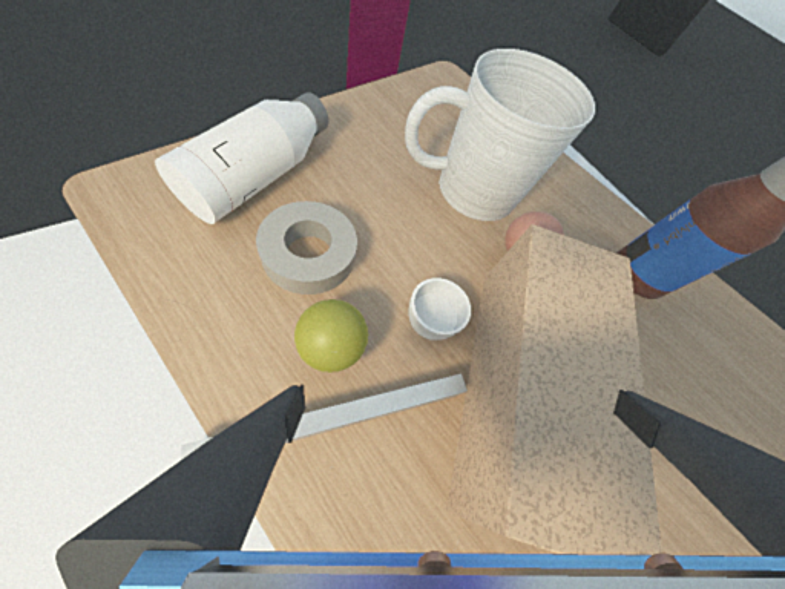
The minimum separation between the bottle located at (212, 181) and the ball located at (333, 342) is 93 mm.
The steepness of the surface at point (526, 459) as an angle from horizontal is 0°.
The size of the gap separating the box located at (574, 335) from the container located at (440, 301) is 12 mm.
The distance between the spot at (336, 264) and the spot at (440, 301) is 79 mm.
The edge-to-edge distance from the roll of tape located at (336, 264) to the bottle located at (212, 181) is 23 mm.
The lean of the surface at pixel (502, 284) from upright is 0°.
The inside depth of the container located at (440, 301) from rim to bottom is 16 mm.
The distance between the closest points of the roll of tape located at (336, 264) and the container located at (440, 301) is 47 mm.
